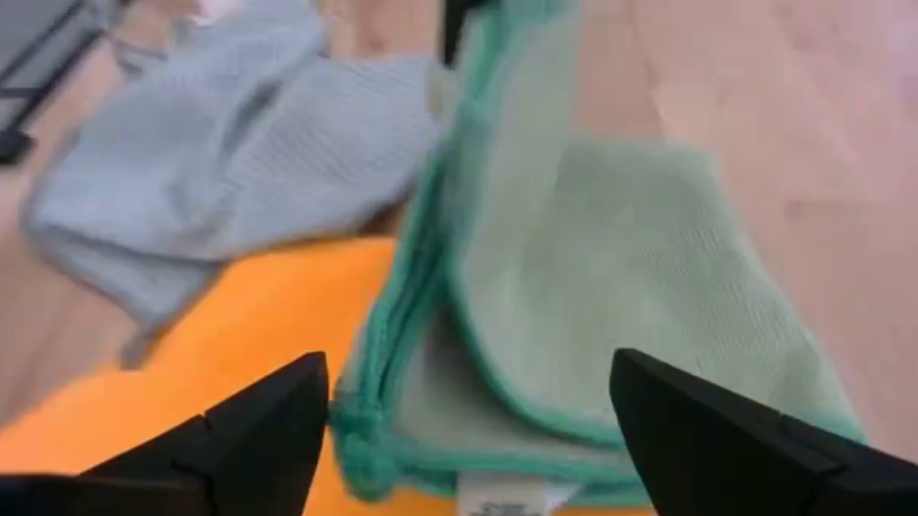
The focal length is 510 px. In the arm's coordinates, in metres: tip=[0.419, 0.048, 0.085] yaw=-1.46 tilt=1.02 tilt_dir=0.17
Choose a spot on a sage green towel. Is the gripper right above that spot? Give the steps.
Sage green towel: pixel (576, 255)
Where the gripper would land: (476, 493)
Offset right in the picture ≈ 0.049 m
Offset up in the picture ≈ 0.091 m
Picture right, in the arm's axes = (cos(yaw), sin(yaw)) = (cos(-1.46), sin(-1.46)) = (0.111, -0.994)
Picture up, in the arm's axes = (-sin(yaw), cos(yaw)) = (0.994, 0.111)
Move = offset right · picture right + offset up · picture up = 0.049 · (0.111, -0.994) + 0.091 · (0.994, 0.111) = (0.096, -0.039) m
Target = tip + move = (0.419, 0.048) + (0.096, -0.039) = (0.515, 0.009) m
Length of the move = √(0.096² + (-0.039)²) = 0.104 m
Lined up (within 0.02 m)? 0.104 ≥ 0.02, so no
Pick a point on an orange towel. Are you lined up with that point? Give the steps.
Orange towel: pixel (283, 307)
Where the gripper would land: (476, 493)
Offset right in the picture ≈ -0.081 m
Offset up in the picture ≈ 0.078 m
Picture right, in the arm's axes = (cos(yaw), sin(yaw)) = (cos(-1.46), sin(-1.46)) = (0.111, -0.994)
Picture up, in the arm's axes = (-sin(yaw), cos(yaw)) = (0.994, 0.111)
Move = offset right · picture right + offset up · picture up = -0.081 · (0.111, -0.994) + 0.078 · (0.994, 0.111) = (0.069, 0.089) m
Target = tip + move = (0.419, 0.048) + (0.069, 0.089) = (0.488, 0.137) m
Length of the move = √(0.069² + 0.089²) = 0.113 m
Lined up (within 0.02 m)? 0.113 ≥ 0.02, so no
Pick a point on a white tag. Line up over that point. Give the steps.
White tag: pixel (516, 498)
Where the gripper would land: (476, 493)
Offset right in the picture ≈ 0.012 m
Offset up in the picture ≈ -0.009 m
Picture right, in the arm's axes = (cos(yaw), sin(yaw)) = (cos(-1.46), sin(-1.46)) = (0.111, -0.994)
Picture up, in the arm's axes = (-sin(yaw), cos(yaw)) = (0.994, 0.111)
Move = offset right · picture right + offset up · picture up = 0.012 · (0.111, -0.994) + (-0.009) · (0.994, 0.111) = (-0.008, -0.013) m
Target = tip + move = (0.419, 0.048) + (-0.008, -0.013) = (0.411, 0.035) m
Length of the move = √((-0.008)² + (-0.013)²) = 0.015 m
Lined up before moving (within 0.02 m)? 0.015 < 0.02, so yes
